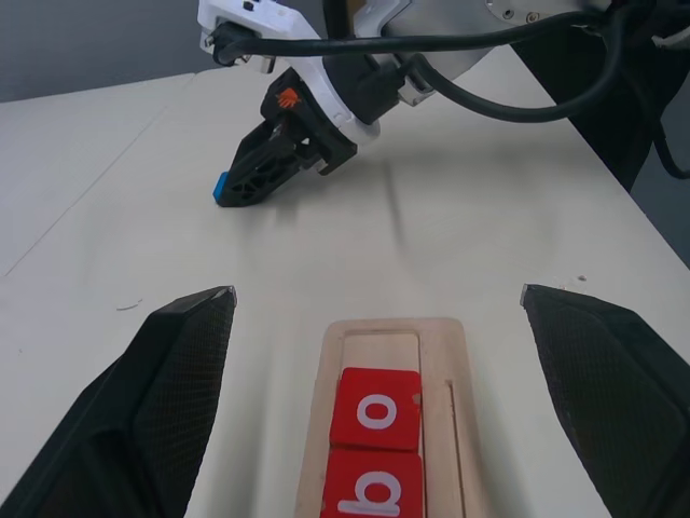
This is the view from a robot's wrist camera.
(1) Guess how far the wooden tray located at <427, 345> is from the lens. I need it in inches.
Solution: 7.0 inches
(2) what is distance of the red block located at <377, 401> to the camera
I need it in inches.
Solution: 6.0 inches
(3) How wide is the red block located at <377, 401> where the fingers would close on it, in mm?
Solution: 31 millimetres
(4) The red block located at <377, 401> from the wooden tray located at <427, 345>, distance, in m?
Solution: 0.036 metres
